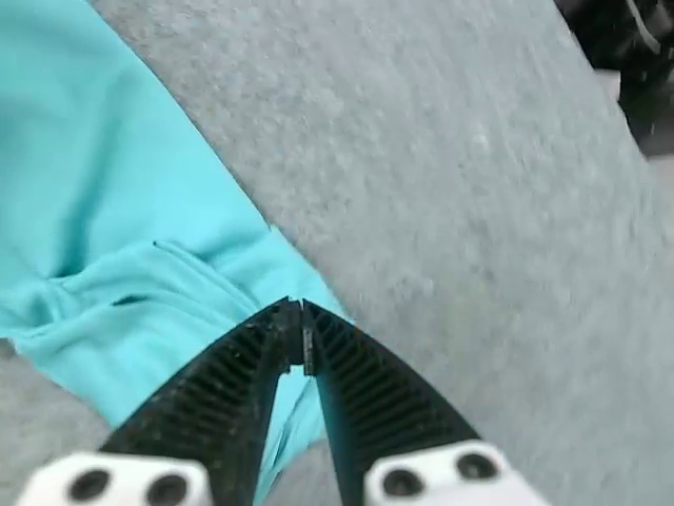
(1) Estimate how far from the lens the point at (33, 460) is. Give it in centimeters. Leave out the unit.
Solution: 22.5
(2) Estimate how far from the lens the point at (84, 103) is. Give it in centimeters. Leave out the unit.
Solution: 21.3
(3) Estimate how far from the lens the point at (651, 382) is. Give it in centimeters. Leave out the unit.
Solution: 35.9
(4) Estimate how far from the lens the point at (70, 154) is. Give it in centimeters. Leave out the unit.
Solution: 21.2
(5) Estimate how far from the lens the point at (262, 275) is. Give it in centimeters. Leave out the unit.
Solution: 24.3
(6) Estimate how far from the lens the point at (364, 83) is. Give it in centimeters. Leave out the unit.
Solution: 26.7
